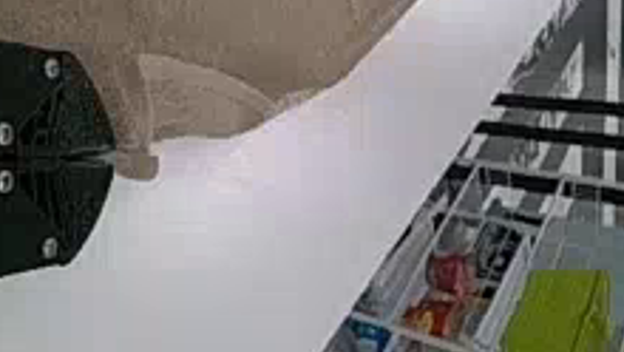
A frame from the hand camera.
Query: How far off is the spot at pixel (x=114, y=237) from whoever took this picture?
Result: 336 millimeters.
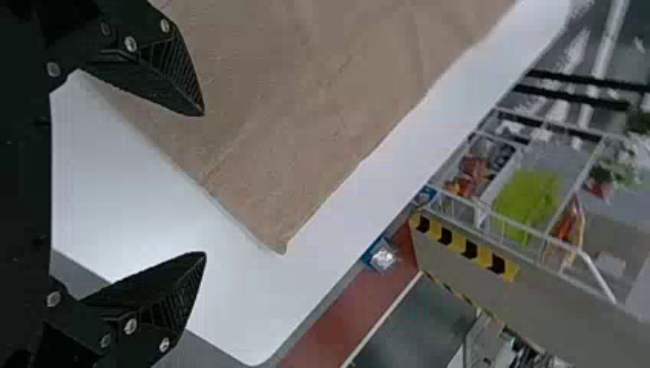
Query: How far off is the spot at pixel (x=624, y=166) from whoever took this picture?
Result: 1592 millimeters.
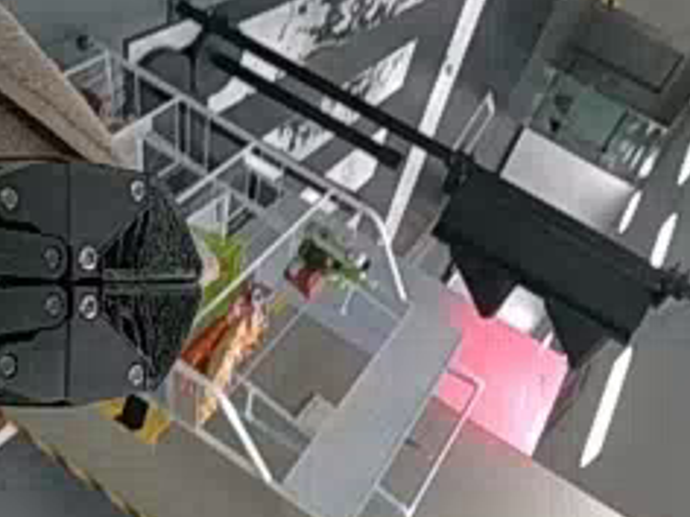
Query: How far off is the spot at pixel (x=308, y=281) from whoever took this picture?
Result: 1821 millimeters.
